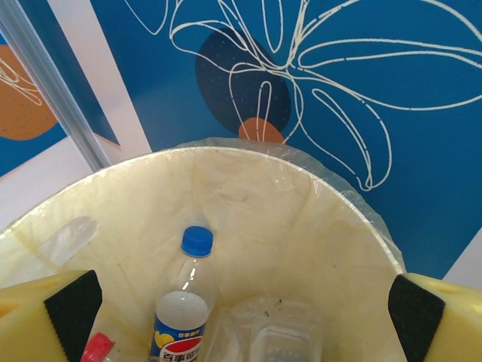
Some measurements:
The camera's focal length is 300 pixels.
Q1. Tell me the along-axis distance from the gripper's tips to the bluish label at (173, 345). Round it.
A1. Around 12 centimetres.

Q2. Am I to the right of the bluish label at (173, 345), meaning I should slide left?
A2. Yes.

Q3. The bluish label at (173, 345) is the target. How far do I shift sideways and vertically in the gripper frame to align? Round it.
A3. 7 centimetres to the left and 21 centimetres down.

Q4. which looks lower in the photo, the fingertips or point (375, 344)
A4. Point (375, 344).

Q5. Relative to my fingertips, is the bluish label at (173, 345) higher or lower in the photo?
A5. Lower.

